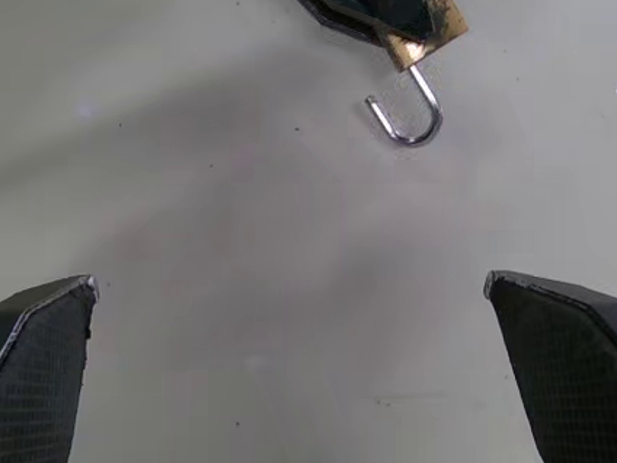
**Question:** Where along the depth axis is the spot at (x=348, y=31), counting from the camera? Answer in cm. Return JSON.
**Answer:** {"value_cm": 18}

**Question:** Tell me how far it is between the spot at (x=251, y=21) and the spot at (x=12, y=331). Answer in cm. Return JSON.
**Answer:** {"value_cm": 15}

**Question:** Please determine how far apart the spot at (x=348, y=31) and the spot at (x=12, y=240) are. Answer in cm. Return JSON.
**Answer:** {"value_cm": 12}

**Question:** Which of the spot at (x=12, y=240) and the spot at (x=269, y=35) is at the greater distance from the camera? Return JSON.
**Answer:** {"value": "spot at (x=269, y=35)"}

